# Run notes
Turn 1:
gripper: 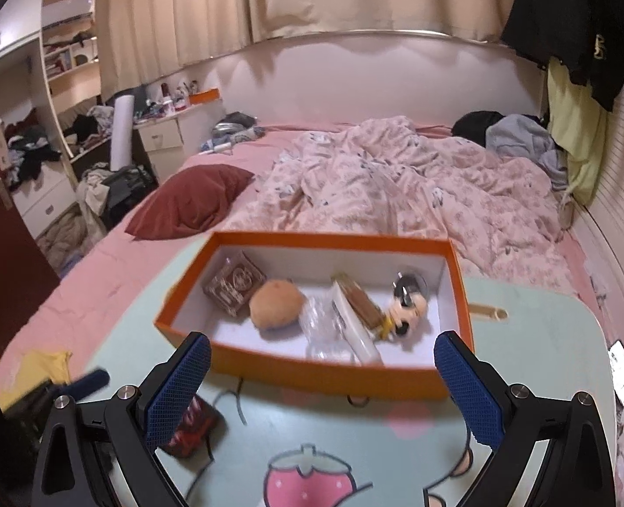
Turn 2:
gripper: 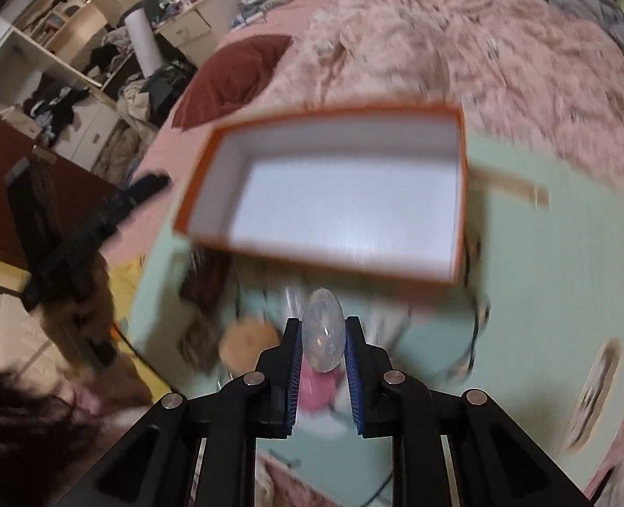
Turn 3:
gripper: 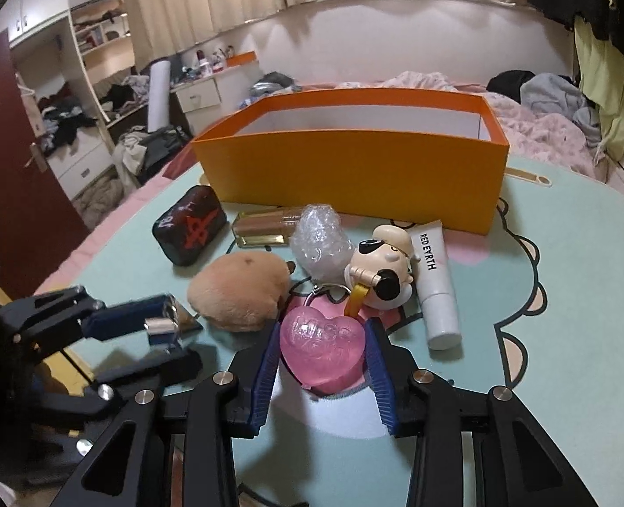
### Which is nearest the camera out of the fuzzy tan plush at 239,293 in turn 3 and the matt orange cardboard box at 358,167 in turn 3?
the fuzzy tan plush

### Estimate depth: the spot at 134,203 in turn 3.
893 millimetres

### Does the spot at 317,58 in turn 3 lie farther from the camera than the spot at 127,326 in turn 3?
yes

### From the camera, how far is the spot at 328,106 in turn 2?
204 millimetres

